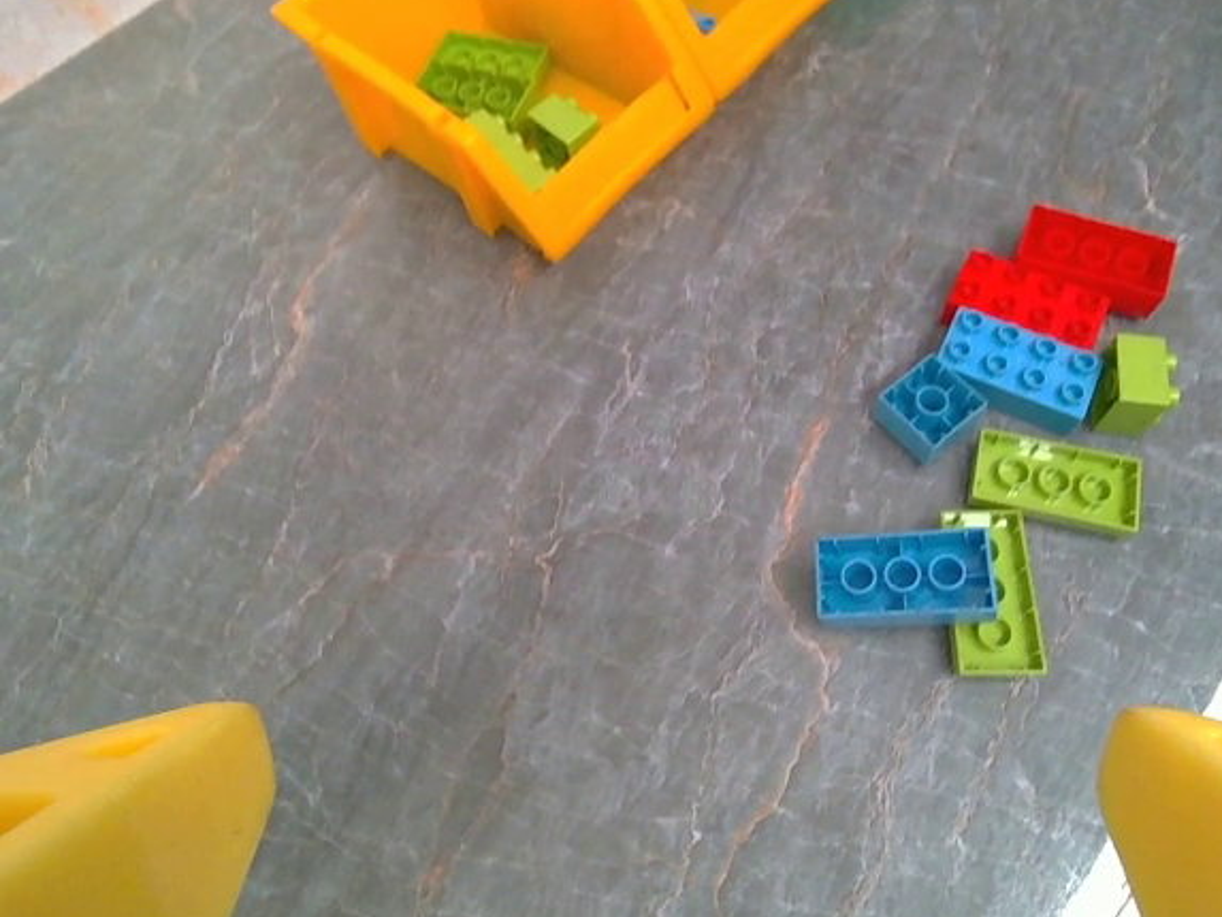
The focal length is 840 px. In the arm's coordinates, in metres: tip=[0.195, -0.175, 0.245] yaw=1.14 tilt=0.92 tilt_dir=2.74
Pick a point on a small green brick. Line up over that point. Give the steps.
Small green brick: pixel (1088, 489)
Going straight down, the gripper lands at: (717, 819)
Gap right in the picture ≈ 0.156 m
Gap up in the picture ≈ 0.121 m
Picture right, in the arm's axes = (cos(yaw), sin(yaw)) = (cos(1.14), sin(1.14)) = (0.418, 0.909)
Picture up, in the arm's axes = (-sin(yaw), cos(yaw)) = (-0.909, 0.418)
Move = gap right × picture right + gap up × picture up = 0.156 × (0.418, 0.909) + 0.121 × (-0.909, 0.418) = (-0.045, 0.192) m
Target = tip + move = (0.195, -0.175) + (-0.045, 0.192) = (0.150, 0.017) m
Distance to move = √((-0.045)² + 0.192²) = 0.197 m
Lined up to begin with (within 0.02 m)? 0.197 ≥ 0.02, so no
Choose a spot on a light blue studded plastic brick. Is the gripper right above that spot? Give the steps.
Light blue studded plastic brick: pixel (1031, 376)
Going straight down, the gripper lands at: (717, 819)
Gap right in the picture ≈ 0.137 m
Gap up in the picture ≈ 0.167 m
Picture right, in the arm's axes = (cos(yaw), sin(yaw)) = (cos(1.14), sin(1.14)) = (0.418, 0.909)
Picture up, in the arm's axes = (-sin(yaw), cos(yaw)) = (-0.909, 0.418)
Move = gap right × picture right + gap up × picture up = 0.137 × (0.418, 0.909) + 0.167 × (-0.909, 0.418) = (-0.095, 0.194) m
Target = tip + move = (0.195, -0.175) + (-0.095, 0.194) = (0.100, 0.019) m
Distance to move = √((-0.095)² + 0.194²) = 0.216 m
Lined up (within 0.02 m)? 0.216 ≥ 0.02, so no
